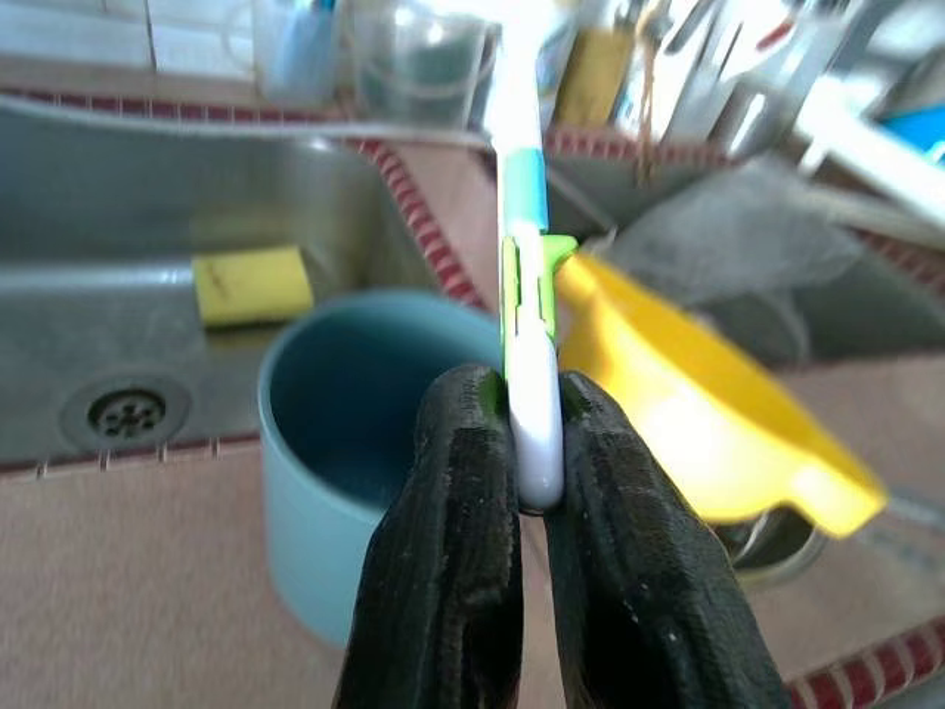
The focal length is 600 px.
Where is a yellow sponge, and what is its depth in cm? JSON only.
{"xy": [244, 287], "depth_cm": 50.4}
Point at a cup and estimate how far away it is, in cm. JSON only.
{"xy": [372, 361], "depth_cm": 19.5}
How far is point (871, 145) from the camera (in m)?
0.592
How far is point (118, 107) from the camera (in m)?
0.428
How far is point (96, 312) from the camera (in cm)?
48.1
